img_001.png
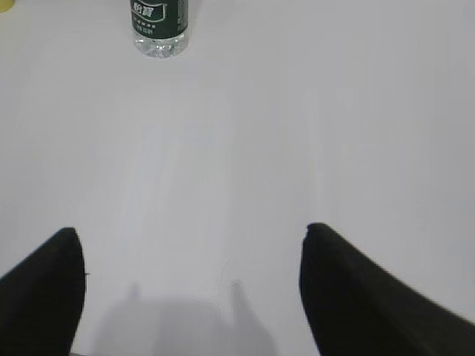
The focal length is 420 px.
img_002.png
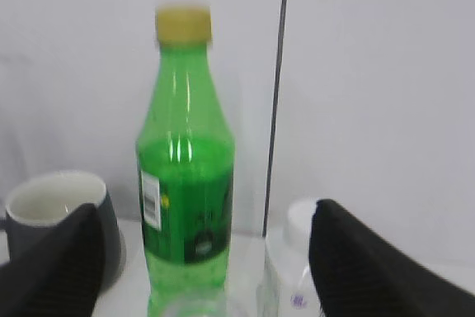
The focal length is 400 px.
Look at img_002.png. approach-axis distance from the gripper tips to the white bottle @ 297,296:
86 mm
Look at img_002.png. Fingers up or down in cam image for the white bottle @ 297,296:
down
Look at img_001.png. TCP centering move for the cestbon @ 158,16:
left 27 mm; up 40 mm
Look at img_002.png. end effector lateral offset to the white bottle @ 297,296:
right 55 mm
